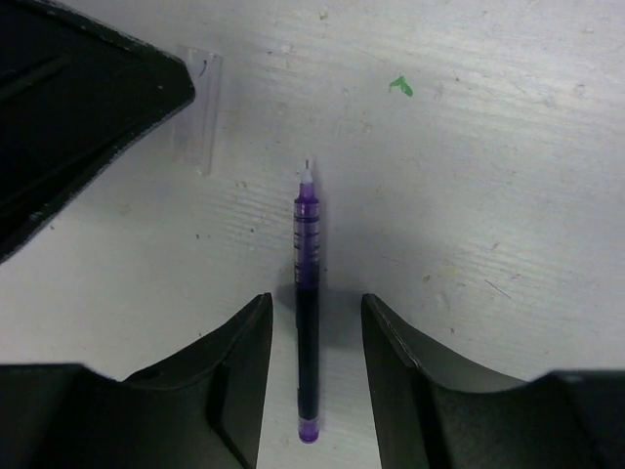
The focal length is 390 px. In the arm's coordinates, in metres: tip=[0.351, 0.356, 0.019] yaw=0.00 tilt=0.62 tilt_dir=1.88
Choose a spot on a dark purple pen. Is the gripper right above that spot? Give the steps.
Dark purple pen: pixel (307, 204)
Spot straight below the gripper: (316, 286)
Gap right in the picture ≈ -0.002 m
Gap up in the picture ≈ 0.033 m
Picture right, in the arm's axes = (cos(yaw), sin(yaw)) = (cos(0.00), sin(0.00)) = (1.000, 0.000)
Picture up, in the arm's axes = (-sin(yaw), cos(yaw)) = (0.000, 1.000)
Move = gap right × picture right + gap up × picture up = -0.002 × (1.000, 0.000) + 0.033 × (0.000, 1.000) = (-0.002, 0.033) m
Goal = tip + move = (0.351, 0.356) + (-0.002, 0.033) = (0.349, 0.389) m
Length of the move = √((-0.002)² + 0.033²) = 0.033 m
Lined up (within 0.02 m)? 0.033 ≥ 0.02, so no
